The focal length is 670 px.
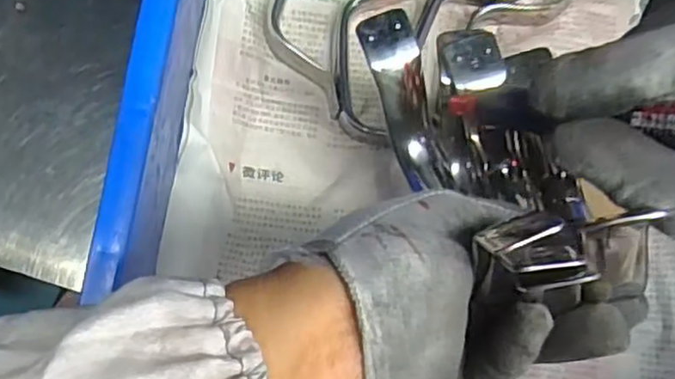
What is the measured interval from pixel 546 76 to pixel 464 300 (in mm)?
74

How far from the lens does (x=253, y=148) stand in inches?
15.11

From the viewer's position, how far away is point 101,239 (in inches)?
9.39

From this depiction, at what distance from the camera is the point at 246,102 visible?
383mm

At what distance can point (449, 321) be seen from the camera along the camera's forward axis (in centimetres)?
22.1

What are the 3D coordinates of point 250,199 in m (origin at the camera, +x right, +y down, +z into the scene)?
(-0.051, 0.006, 0.379)

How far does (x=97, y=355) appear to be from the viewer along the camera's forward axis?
0.564 ft

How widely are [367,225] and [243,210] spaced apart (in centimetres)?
16.8

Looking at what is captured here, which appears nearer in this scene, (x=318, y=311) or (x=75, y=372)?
(x=75, y=372)

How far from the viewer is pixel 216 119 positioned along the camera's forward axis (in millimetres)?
367

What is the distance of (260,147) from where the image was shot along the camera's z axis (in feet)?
1.265

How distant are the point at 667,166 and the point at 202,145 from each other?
22.1cm

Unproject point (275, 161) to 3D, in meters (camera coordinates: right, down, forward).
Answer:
(-0.037, -0.015, 0.388)

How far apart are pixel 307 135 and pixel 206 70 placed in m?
0.069

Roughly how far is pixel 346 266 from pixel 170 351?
5.9cm

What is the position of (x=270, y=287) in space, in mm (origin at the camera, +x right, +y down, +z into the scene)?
(-21, 30, 204)

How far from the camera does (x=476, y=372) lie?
9.35 inches

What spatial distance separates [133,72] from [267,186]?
14.3cm

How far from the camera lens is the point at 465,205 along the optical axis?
0.233 metres
